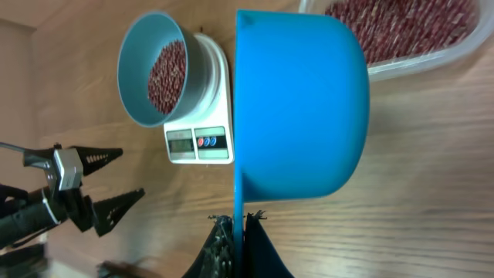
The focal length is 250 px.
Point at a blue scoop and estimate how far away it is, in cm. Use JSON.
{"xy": [301, 116], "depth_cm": 8.2}
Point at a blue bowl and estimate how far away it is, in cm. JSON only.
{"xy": [155, 30], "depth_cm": 39.7}
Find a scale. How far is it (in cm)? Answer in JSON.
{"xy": [197, 133], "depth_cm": 43.2}
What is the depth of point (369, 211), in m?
0.306
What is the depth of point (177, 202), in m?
0.497
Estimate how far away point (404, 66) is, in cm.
22.3
